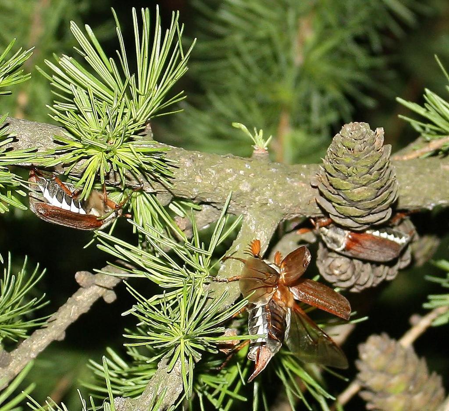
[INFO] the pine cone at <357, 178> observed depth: 23.8 cm
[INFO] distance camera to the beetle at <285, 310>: 24.6 cm
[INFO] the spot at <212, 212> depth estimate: 25.6 cm
